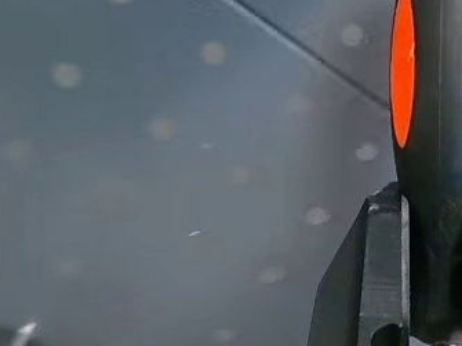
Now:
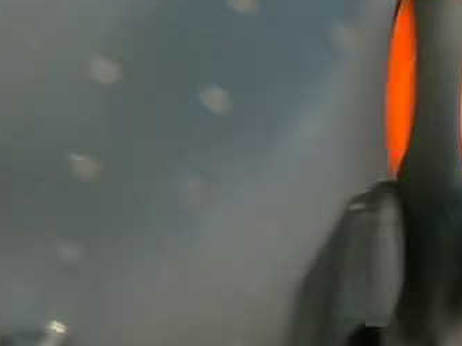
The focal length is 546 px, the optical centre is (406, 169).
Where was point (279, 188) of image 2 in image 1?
hidden
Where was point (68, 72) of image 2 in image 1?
[216, 170]
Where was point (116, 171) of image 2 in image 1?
[218, 249]
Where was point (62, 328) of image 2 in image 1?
out of view
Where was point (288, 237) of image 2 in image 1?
hidden
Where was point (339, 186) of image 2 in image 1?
hidden
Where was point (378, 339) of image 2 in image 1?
on the gripper
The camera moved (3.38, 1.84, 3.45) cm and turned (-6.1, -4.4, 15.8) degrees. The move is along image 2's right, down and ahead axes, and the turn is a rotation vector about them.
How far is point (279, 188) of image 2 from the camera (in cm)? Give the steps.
Match in image 1: hidden, so can't triangulate
Depth: about 14.6 cm
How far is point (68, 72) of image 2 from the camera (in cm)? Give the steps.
Match in image 1: (216, 170)
Lens distortion: small
Corrected for the turn = (216, 170) rotated by (6.1, 4.4, -15.8) degrees = (261, 158)
Parallax in x = 261 - 68 = 193 px
Pixels from centre = 261 - 406 = -145 px
Depth = (focal length * move right - pixels from centre * move ahead) / parallax = (546 * 3.38 - (-145) * 3.45) / 193 = (1845.48 - (-500.25)) / 193 = 2345.73 / 193 = 12.2 cm
